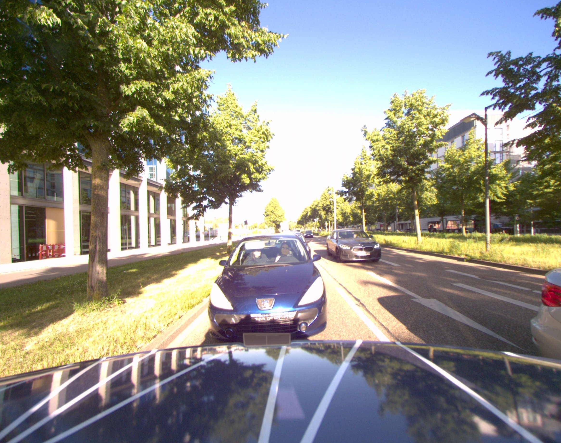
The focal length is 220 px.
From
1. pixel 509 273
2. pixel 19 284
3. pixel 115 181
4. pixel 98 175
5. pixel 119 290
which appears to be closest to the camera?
pixel 98 175

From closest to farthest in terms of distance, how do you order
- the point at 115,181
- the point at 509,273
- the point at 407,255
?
the point at 509,273 < the point at 407,255 < the point at 115,181

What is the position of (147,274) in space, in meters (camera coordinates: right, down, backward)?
(-5.33, 2.13, -8.82)

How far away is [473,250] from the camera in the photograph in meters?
10.7

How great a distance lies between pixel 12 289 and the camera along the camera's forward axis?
23.2 ft

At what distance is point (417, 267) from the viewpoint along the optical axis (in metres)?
8.53

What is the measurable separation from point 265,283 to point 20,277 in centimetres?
1177

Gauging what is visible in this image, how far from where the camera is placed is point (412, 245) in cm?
1352

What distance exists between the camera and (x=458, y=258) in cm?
935

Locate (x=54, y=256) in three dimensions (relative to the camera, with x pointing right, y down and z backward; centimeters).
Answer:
(-1564, 246, -1545)

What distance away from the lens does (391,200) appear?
43.3m

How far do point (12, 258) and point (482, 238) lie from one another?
33084 millimetres

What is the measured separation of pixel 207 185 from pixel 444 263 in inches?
470

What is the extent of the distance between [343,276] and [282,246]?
4089mm

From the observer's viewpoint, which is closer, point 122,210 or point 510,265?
point 510,265

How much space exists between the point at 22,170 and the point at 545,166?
28050mm

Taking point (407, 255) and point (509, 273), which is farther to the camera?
point (407, 255)

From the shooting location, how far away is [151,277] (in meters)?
8.28

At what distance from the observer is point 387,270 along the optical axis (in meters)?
8.19

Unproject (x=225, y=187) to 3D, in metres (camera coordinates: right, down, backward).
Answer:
(-3.66, -2.25, -14.78)

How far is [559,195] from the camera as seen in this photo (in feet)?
72.6

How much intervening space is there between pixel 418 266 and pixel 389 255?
11.9ft
